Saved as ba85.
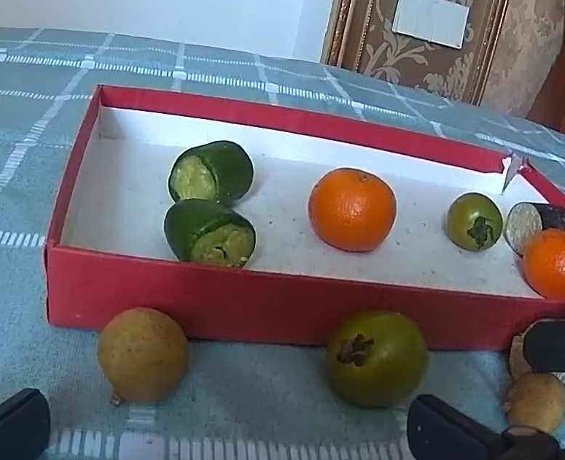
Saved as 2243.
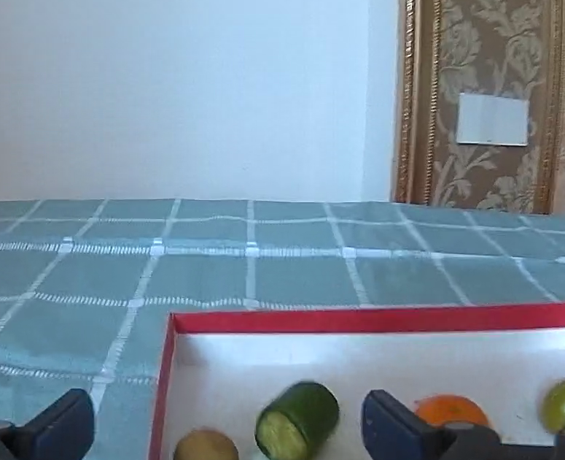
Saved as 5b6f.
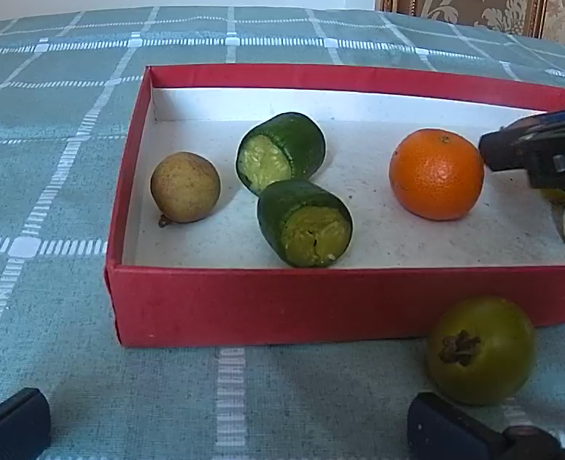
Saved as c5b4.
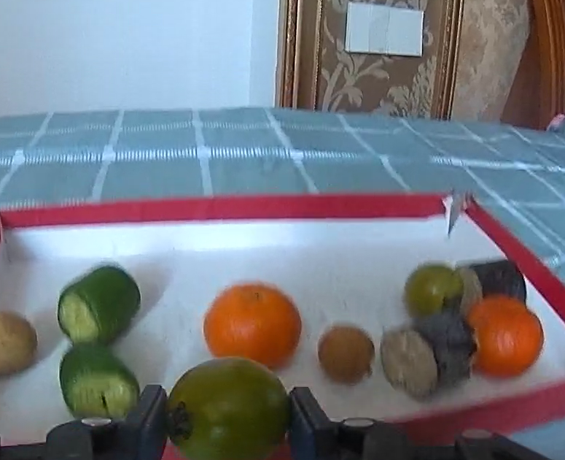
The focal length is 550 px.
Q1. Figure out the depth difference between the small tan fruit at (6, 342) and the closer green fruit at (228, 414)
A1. 0.077 metres.

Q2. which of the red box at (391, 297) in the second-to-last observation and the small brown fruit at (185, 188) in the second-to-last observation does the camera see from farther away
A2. The small brown fruit.

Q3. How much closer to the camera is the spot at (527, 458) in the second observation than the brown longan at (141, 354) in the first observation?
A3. 0.060 metres.

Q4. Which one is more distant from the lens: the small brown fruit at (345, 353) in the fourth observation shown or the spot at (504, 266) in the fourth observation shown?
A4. The spot at (504, 266) in the fourth observation shown.

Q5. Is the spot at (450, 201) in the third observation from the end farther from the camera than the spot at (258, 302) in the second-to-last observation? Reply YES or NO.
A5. YES.

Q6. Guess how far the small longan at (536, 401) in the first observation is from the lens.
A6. 0.177 metres.

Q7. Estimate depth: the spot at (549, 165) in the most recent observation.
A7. 0.593 metres.

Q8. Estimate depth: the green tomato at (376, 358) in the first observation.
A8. 0.167 metres.

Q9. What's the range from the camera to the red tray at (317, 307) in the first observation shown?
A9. 0.184 metres.

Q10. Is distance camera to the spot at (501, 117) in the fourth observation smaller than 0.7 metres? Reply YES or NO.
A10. NO.

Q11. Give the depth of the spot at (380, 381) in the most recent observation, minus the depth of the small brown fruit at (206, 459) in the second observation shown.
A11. 0.038 metres.

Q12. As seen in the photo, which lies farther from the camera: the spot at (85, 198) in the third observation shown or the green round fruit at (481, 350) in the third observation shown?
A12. The spot at (85, 198) in the third observation shown.

